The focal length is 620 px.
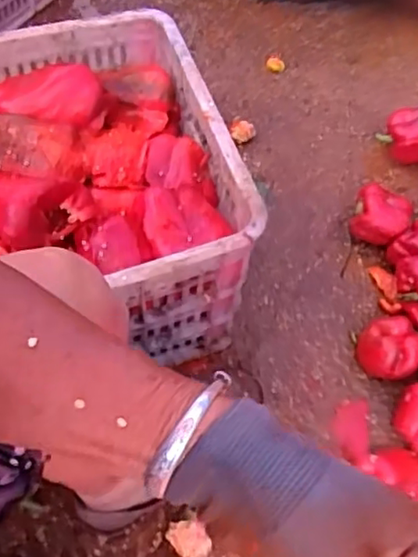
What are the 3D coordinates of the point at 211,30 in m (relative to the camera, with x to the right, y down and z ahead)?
(0.005, -0.491, 1.166)

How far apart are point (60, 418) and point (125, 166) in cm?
44.5

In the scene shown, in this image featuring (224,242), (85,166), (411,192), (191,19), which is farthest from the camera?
(191,19)

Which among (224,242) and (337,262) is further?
(337,262)

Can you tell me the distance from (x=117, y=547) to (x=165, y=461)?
20.68 inches

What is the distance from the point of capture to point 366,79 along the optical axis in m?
1.15

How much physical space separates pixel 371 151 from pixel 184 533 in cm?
65.7

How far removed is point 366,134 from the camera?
1.07 metres

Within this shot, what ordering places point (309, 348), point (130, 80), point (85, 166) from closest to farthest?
1. point (85, 166)
2. point (130, 80)
3. point (309, 348)

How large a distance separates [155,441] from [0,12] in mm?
1056

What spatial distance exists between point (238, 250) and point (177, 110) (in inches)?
10.70

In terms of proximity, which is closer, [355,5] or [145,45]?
[145,45]

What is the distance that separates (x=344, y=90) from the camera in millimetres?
1111

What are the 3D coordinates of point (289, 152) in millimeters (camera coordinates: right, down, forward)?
(140, -219, 1048)

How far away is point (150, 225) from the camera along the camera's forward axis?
25.80 inches

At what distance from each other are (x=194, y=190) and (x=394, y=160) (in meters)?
0.48

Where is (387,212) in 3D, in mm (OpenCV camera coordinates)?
(257, -98, 888)

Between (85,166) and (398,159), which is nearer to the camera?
(85,166)

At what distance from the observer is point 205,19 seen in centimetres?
118.0

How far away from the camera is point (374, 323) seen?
0.85 meters

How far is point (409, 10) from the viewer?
3.882 ft

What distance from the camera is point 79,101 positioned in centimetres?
70.6

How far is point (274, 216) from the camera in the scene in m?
0.99
